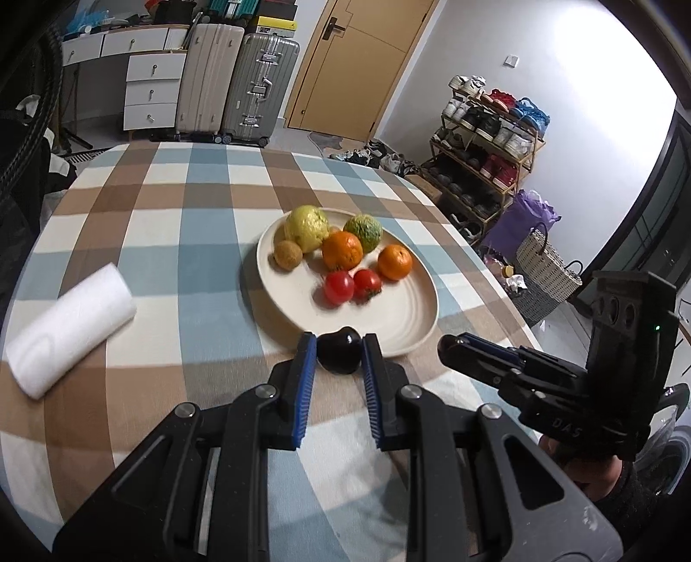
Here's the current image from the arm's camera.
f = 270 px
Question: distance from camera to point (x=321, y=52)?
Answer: 1.588 meters.

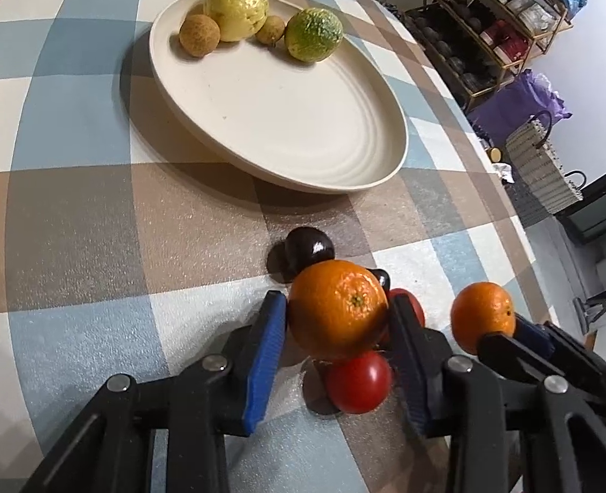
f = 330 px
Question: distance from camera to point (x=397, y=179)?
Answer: 0.245 meters.

